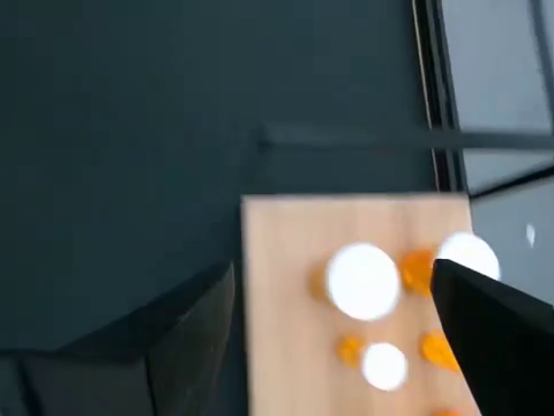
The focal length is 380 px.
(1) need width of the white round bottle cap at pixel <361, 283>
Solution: 45 mm
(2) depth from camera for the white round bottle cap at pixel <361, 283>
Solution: 227 mm
